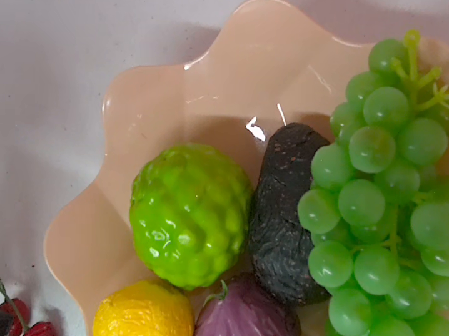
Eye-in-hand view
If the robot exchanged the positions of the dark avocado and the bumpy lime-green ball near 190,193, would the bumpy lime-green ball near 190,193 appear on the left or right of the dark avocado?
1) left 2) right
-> 2)
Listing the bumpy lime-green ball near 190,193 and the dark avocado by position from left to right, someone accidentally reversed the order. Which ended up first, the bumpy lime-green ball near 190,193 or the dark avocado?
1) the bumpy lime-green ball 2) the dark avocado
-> 2)
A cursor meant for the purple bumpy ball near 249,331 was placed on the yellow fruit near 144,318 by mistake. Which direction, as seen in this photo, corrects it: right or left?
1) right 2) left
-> 1)
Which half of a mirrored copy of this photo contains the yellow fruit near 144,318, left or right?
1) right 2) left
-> 1)
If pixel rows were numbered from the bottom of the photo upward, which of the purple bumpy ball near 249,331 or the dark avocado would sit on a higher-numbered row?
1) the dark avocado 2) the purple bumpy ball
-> 1)
